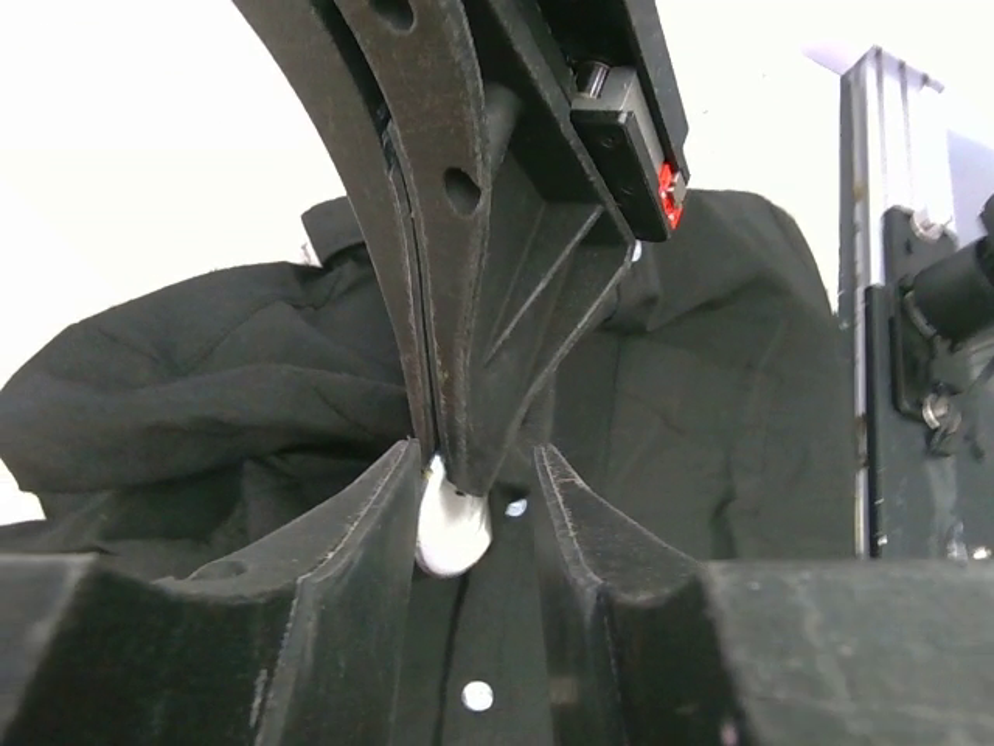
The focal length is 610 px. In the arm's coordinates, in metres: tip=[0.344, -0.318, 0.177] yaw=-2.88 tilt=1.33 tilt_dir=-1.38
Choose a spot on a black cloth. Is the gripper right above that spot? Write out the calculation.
Black cloth: pixel (198, 412)
Going straight down, the gripper lands at: (472, 460)
Offset right in the image ≈ -0.076 m
Offset up in the image ≈ 0.023 m
Image right, in the arm's axes = (cos(yaw), sin(yaw)) = (cos(-2.88), sin(-2.88)) = (-0.966, -0.259)
Image up, in the arm's axes = (-sin(yaw), cos(yaw)) = (0.259, -0.966)
Move = offset right × image right + offset up × image up = -0.076 × (-0.966, -0.259) + 0.023 × (0.259, -0.966) = (0.079, -0.003) m
Target = tip + move = (0.344, -0.318) + (0.079, -0.003) = (0.423, -0.321) m
Length of the move = √(0.079² + (-0.003)²) = 0.079 m
Lined up (within 0.02 m)? 0.079 ≥ 0.02, so no
